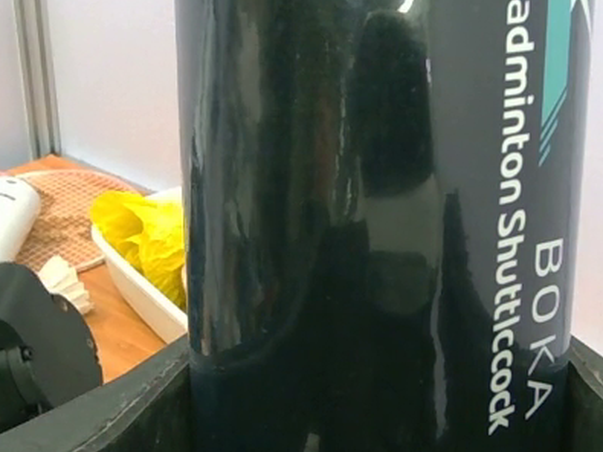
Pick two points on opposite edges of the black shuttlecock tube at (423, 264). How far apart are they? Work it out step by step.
Real span ≈ 5.8 cm
Endpoints: (190, 264), (571, 264)
Span in the image = 571 − 190 = 381 px
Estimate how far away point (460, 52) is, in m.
0.082
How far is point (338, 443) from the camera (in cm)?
9.2
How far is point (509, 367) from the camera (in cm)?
9.6
